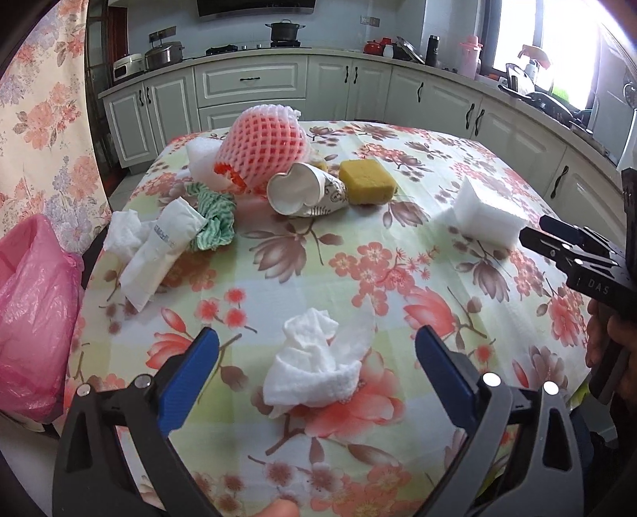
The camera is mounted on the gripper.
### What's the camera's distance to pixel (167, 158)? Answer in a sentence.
The image puts pixel (167, 158) at a depth of 34.3 cm.

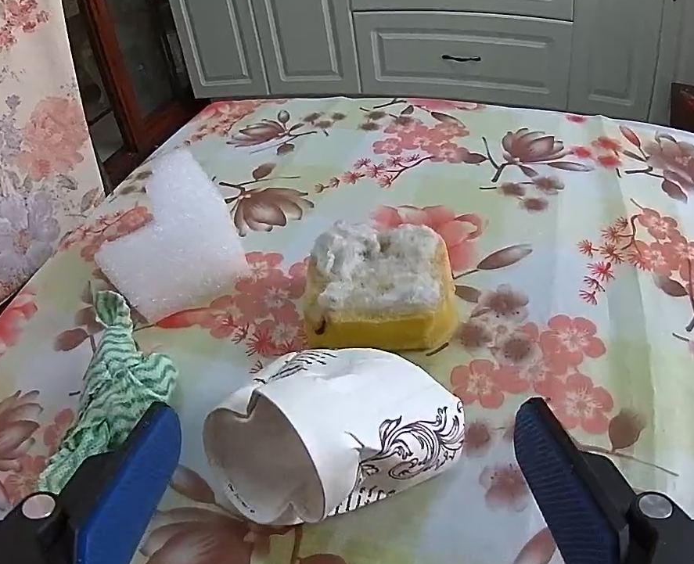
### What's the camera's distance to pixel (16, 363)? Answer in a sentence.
The image puts pixel (16, 363) at a depth of 23.5 cm.

